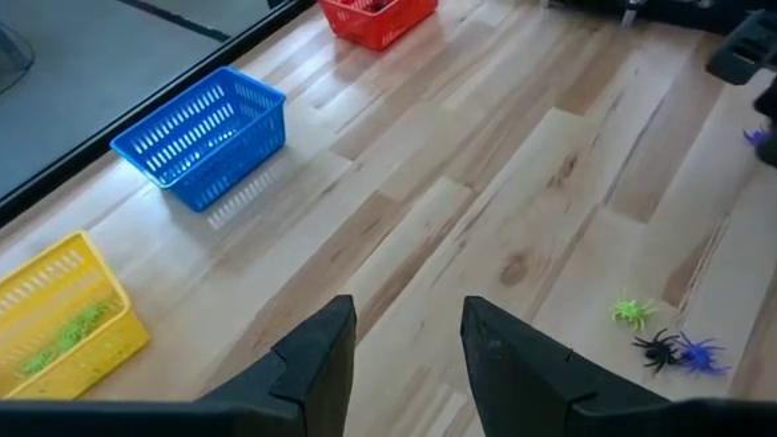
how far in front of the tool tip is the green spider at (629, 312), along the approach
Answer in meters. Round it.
0.18 meters
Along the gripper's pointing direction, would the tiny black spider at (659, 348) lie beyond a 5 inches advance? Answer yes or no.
Yes
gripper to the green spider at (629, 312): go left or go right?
Right
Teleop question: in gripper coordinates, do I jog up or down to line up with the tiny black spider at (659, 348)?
Down
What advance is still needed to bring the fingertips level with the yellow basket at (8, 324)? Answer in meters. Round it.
0.22 meters
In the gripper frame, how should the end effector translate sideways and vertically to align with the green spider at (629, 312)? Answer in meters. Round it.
Right: 0.18 meters / down: 0.10 meters
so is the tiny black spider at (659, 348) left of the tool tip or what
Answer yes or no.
No
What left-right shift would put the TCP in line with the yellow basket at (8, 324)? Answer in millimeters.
Left: 319 millimeters
